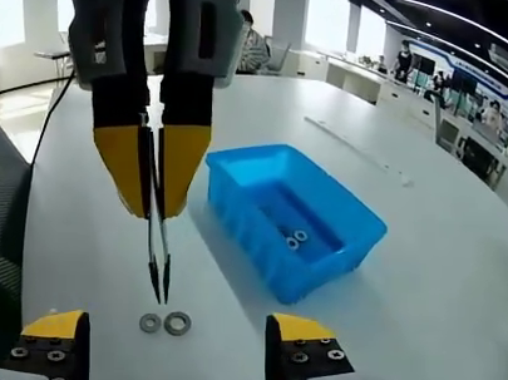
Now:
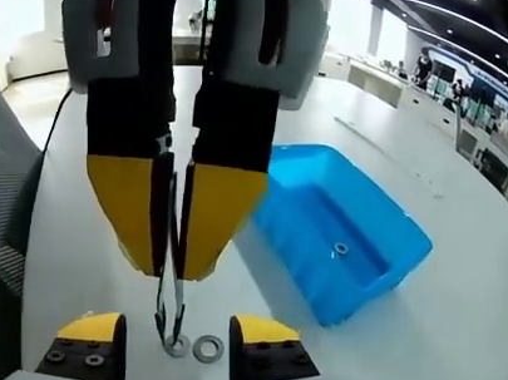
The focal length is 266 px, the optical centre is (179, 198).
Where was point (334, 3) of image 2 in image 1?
[312, 2]
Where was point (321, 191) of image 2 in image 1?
[283, 186]
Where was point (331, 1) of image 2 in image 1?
[309, 1]
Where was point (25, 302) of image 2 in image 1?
[21, 294]
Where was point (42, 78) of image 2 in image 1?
[23, 90]
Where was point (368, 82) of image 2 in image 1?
[347, 79]
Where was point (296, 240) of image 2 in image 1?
[252, 229]
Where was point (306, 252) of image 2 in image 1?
[260, 239]
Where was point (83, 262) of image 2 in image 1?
[70, 258]
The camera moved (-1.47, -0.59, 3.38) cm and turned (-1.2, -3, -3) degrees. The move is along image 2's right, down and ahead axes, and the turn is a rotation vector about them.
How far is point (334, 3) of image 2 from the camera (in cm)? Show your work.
Match in image 1: (312, 2)
Lens distortion: too large to triangulate
Estimated depth ~ 315.9 cm
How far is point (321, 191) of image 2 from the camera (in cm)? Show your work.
Match in image 1: (283, 186)
Lens distortion: too large to triangulate
Estimated depth ~ 27.3 cm
